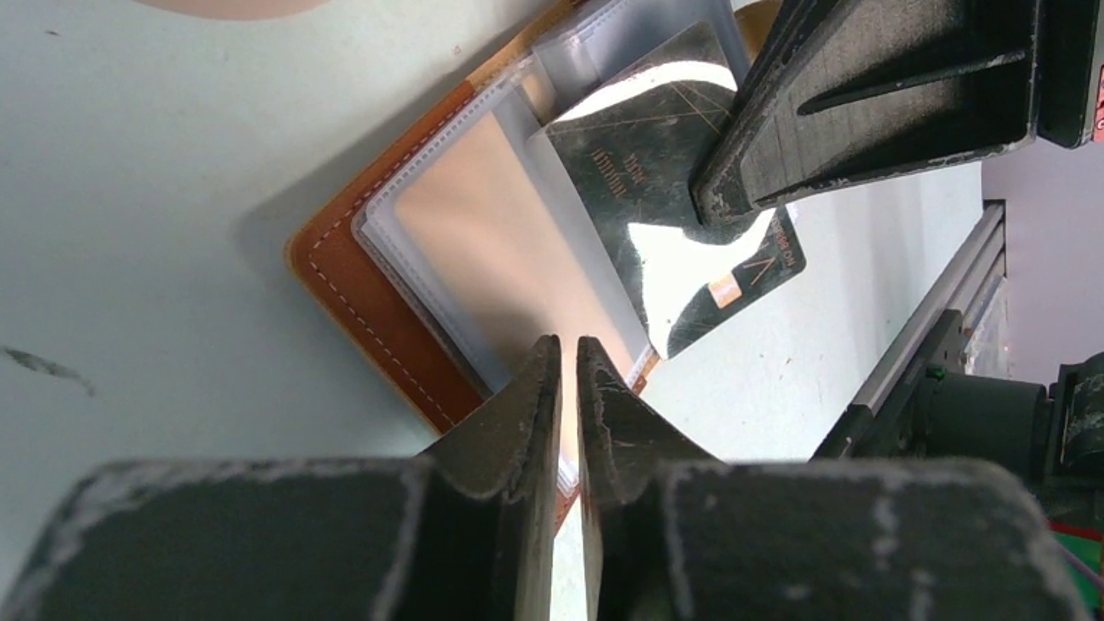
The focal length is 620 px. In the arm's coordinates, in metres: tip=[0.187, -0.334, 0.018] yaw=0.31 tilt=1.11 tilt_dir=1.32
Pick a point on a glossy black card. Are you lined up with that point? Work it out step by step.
Glossy black card: pixel (653, 158)
Where the gripper would land, going straight down: (529, 345)
Gap right in the image ≈ 0.023 m
Gap up in the image ≈ 0.047 m
Image right, in the arm's axes = (cos(yaw), sin(yaw)) = (cos(0.31), sin(0.31)) = (0.952, 0.305)
Image up, in the arm's axes = (-sin(yaw), cos(yaw)) = (-0.305, 0.952)
Move = gap right · image right + gap up · image up = 0.023 · (0.952, 0.305) + 0.047 · (-0.305, 0.952) = (0.008, 0.052) m
Target = tip + move = (0.187, -0.334) + (0.008, 0.052) = (0.195, -0.282) m
Distance to move = √(0.008² + 0.052²) = 0.053 m
Lined up (within 0.02 m)? 0.053 ≥ 0.02, so no
